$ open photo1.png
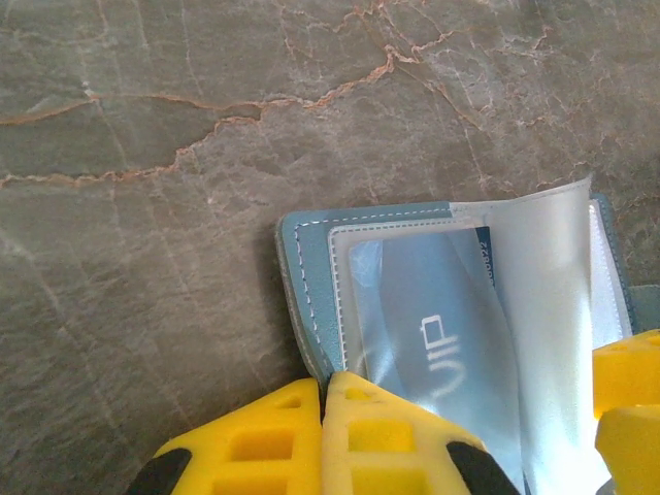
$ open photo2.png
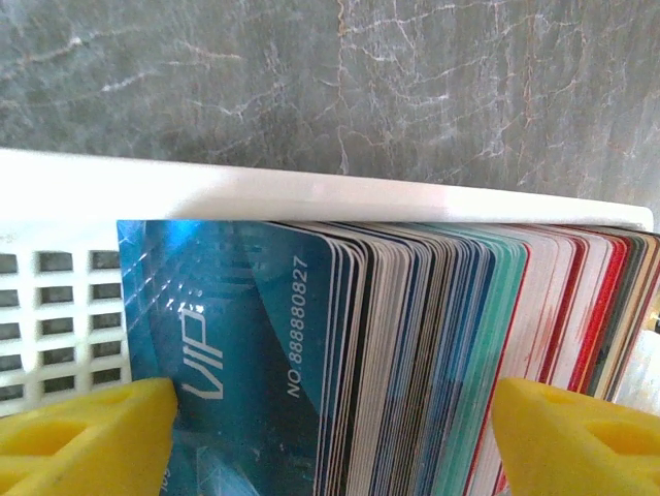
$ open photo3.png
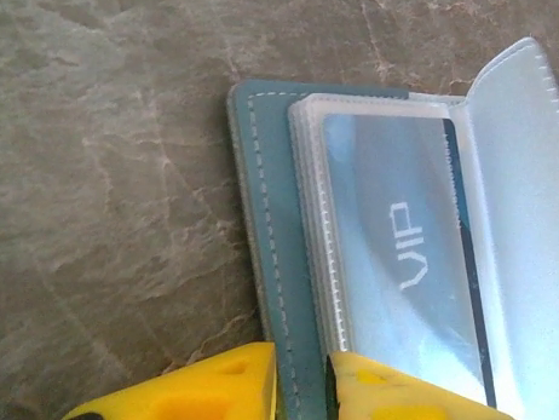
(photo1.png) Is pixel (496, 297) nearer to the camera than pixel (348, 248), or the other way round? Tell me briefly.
Pixel (348, 248), it seems.
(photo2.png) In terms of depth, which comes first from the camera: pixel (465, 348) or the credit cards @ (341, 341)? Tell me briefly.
The credit cards @ (341, 341), by the look of it.
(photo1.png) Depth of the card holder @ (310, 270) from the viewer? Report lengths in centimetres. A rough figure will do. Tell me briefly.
9 cm from the camera.
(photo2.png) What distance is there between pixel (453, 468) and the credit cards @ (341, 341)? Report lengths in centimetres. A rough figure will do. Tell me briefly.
Estimated: 6 cm.
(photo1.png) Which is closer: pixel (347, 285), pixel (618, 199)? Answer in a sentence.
Pixel (347, 285) is closer.
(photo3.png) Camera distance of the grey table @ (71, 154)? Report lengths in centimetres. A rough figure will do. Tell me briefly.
Somewhere near 8 cm.
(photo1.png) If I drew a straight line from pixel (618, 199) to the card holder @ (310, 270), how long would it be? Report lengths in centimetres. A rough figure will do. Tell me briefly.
Roughly 18 cm in a straight line.
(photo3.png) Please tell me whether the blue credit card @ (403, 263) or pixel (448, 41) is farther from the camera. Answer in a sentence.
That would be pixel (448, 41).
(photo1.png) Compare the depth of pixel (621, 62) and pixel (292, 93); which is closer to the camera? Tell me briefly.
Going with pixel (292, 93).
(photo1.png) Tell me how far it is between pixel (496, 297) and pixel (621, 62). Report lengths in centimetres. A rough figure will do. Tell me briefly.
~19 cm
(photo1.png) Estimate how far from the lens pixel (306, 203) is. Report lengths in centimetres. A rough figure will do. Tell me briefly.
Estimated at 10 cm.
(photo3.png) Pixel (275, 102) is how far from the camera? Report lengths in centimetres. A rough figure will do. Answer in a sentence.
Its depth is about 10 cm.
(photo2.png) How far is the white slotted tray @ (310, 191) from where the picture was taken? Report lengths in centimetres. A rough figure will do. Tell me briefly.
7 cm.
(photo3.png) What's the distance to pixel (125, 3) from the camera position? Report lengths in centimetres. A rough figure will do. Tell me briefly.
9 cm from the camera.
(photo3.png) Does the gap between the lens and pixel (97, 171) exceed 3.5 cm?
Yes
